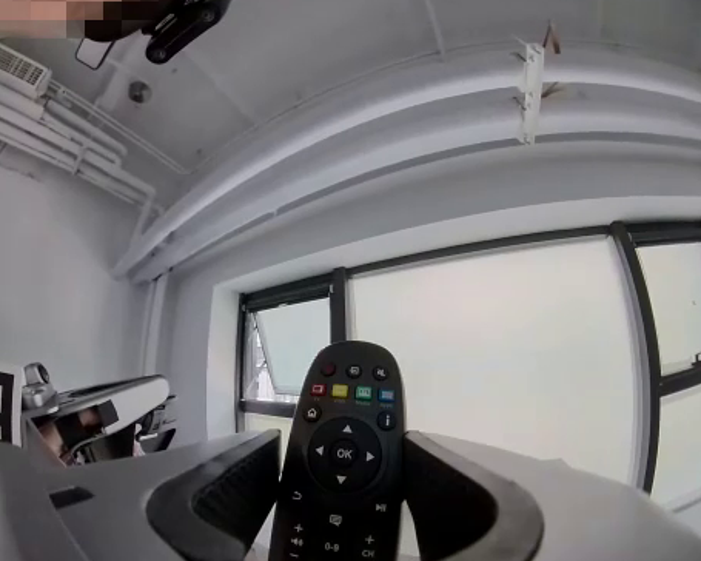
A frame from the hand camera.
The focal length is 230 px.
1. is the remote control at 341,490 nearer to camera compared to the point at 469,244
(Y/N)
Y
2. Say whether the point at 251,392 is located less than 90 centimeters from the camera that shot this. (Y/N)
N
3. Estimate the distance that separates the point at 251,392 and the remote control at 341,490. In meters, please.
Approximately 1.820 meters.
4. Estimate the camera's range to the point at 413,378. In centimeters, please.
Close to 113.8 centimeters.
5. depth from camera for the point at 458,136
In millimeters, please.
821 millimeters or so.
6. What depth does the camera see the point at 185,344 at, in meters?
Depth: 1.540 meters.
